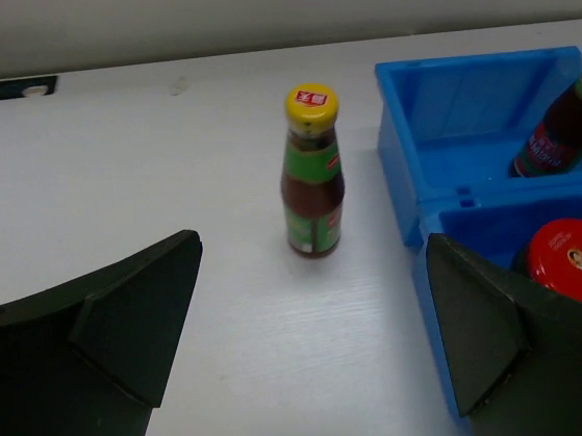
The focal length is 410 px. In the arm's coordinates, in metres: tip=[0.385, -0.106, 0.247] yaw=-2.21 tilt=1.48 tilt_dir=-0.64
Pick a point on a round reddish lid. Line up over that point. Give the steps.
Round reddish lid: at (577, 259)
Spot straight below the gripper: (309, 370)
Gap right in the image ≈ 0.164 m
Gap up in the image ≈ 0.039 m
Image right, in the arm's axes = (cos(yaw), sin(yaw)) = (cos(-2.21), sin(-2.21)) = (-0.597, -0.803)
Image up, in the arm's axes = (-sin(yaw), cos(yaw)) = (0.803, -0.597)
Move = gap right × image right + gap up × image up = 0.164 × (-0.597, -0.803) + 0.039 × (0.803, -0.597) = (-0.067, -0.155) m
Goal = tip + move = (0.385, -0.106) + (-0.067, -0.155) = (0.318, -0.261) m
Length of the move = √((-0.067)² + (-0.155)²) = 0.169 m
Lined up to begin with (within 0.02 m)? 0.169 ≥ 0.02, so no
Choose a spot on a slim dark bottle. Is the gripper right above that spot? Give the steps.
Slim dark bottle: at (579, 118)
Spot straight below the gripper: (309, 370)
Gap right in the image ≈ 0.224 m
Gap up in the image ≈ 0.179 m
Image right, in the arm's axes = (cos(yaw), sin(yaw)) = (cos(-2.21), sin(-2.21)) = (-0.597, -0.803)
Image up, in the arm's axes = (-sin(yaw), cos(yaw)) = (0.803, -0.597)
Move = gap right × image right + gap up × image up = 0.224 × (-0.597, -0.803) + 0.179 × (0.803, -0.597) = (0.010, -0.287) m
Goal = tip + move = (0.385, -0.106) + (0.010, -0.287) = (0.395, -0.393) m
Length of the move = √(0.010² + (-0.287)²) = 0.287 m
Lined up (within 0.02 m)? 0.287 ≥ 0.02, so no
